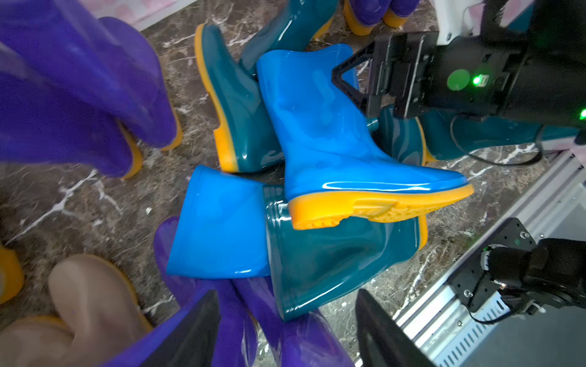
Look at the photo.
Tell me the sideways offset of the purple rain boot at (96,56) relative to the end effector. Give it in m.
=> Roughly 0.164 m to the left for the purple rain boot at (96,56).
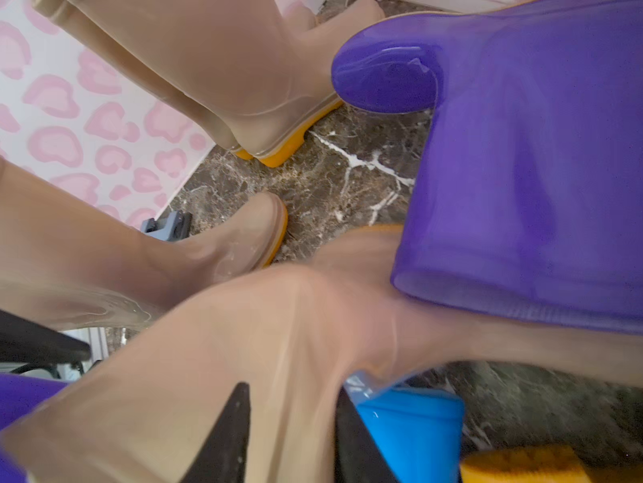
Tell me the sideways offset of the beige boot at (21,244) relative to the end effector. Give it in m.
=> Roughly 0.191 m to the left for the beige boot at (21,244).
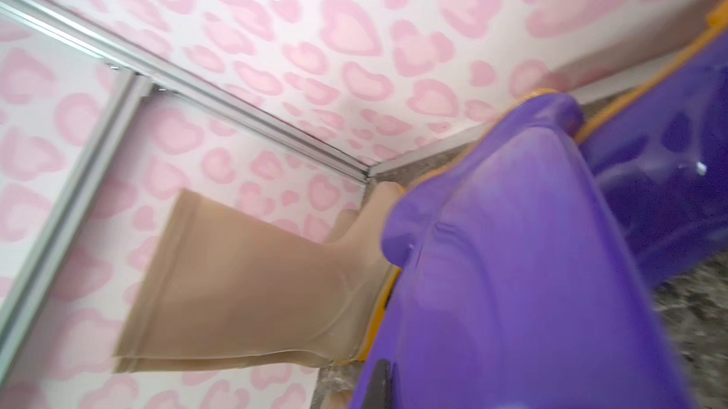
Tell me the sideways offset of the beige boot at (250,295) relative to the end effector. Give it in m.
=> Roughly 0.146 m to the left for the beige boot at (250,295).
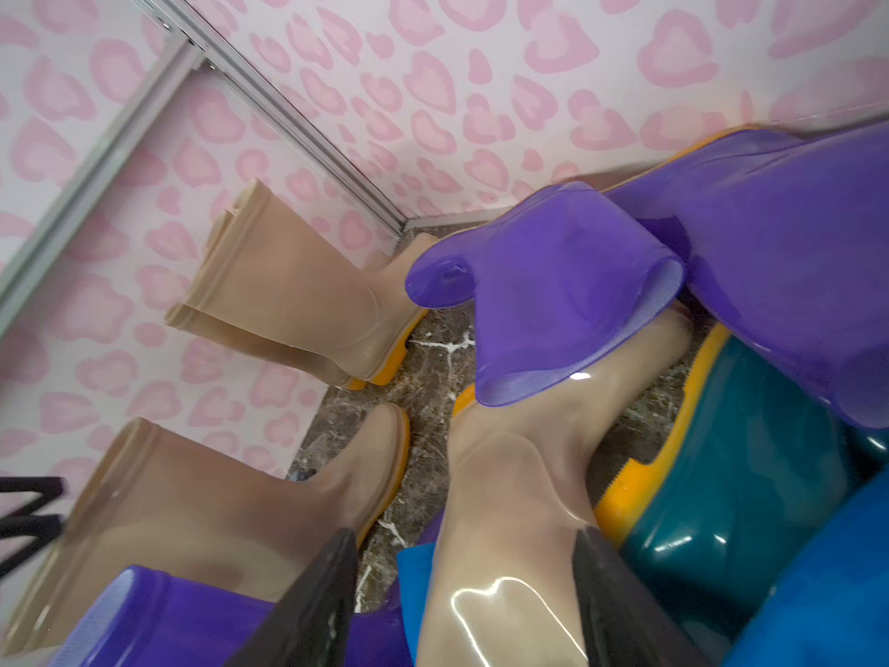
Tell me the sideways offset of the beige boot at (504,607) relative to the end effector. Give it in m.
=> Roughly 0.025 m to the right for the beige boot at (504,607).
